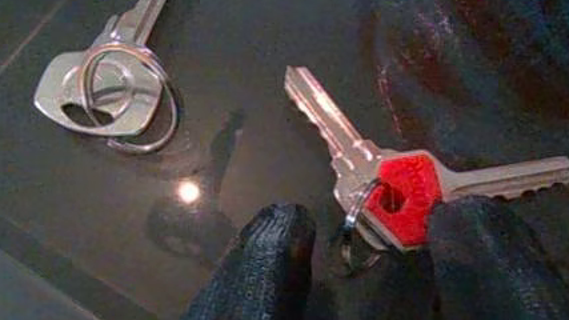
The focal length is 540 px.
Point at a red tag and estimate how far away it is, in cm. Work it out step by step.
Position in the image: (405, 195)
Edges: (390, 233), (422, 154)
Size in the image = sqrt((422 - 390)^2 + (233 - 154)^2) = 85 px
True size ≈ 1.8 cm
Depth = focal length * true size / size in the image = 540 * 1.8 / 85 = 11.4 cm
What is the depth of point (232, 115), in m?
0.13
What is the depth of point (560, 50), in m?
0.14
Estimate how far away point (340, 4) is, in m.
0.15
